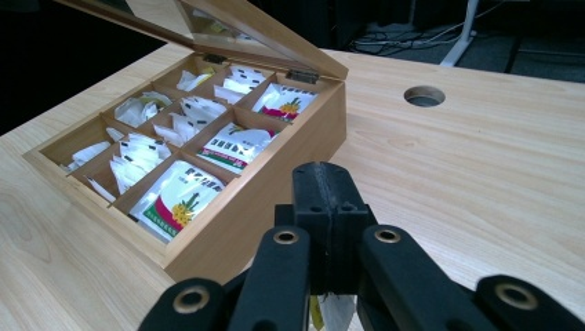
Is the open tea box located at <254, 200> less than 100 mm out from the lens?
no
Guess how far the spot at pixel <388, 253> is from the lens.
roughly 65 mm
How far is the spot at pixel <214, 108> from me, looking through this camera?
roughly 293 mm
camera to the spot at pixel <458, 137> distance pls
roughly 322 mm
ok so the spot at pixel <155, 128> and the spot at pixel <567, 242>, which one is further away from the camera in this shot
the spot at pixel <155, 128>
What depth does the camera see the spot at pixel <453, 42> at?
roughly 1813 mm
